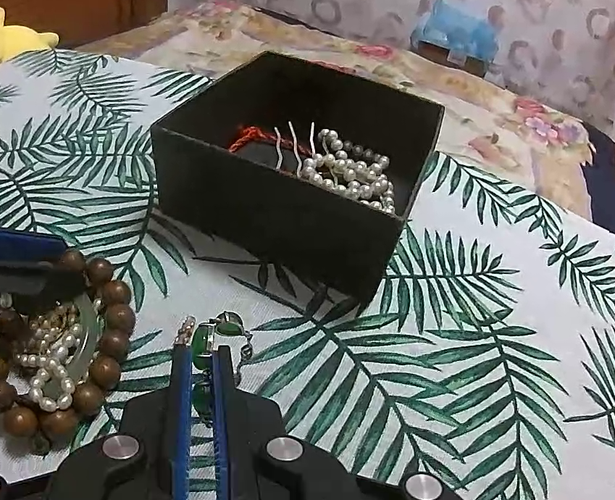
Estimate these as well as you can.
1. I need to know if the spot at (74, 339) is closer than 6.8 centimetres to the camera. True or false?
False.
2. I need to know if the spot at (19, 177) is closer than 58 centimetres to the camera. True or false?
True.
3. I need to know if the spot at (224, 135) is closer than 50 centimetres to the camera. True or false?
True.
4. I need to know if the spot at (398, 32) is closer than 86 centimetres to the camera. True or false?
False.
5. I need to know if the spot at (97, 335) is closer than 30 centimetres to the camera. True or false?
True.
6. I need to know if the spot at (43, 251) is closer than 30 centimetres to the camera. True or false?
True.
